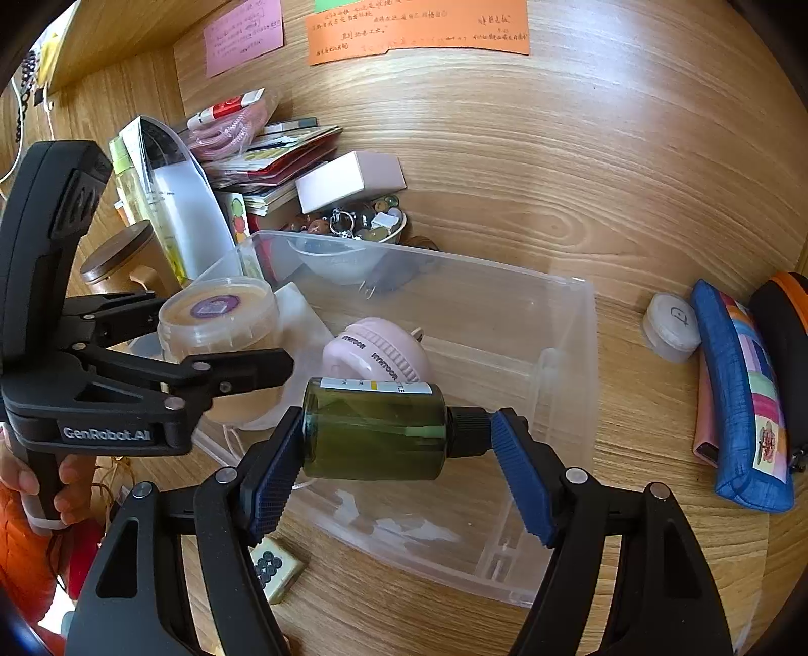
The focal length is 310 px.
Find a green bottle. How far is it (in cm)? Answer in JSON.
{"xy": [363, 429], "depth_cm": 10.4}
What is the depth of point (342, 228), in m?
0.251
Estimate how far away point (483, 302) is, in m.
0.195
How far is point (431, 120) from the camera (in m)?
0.226
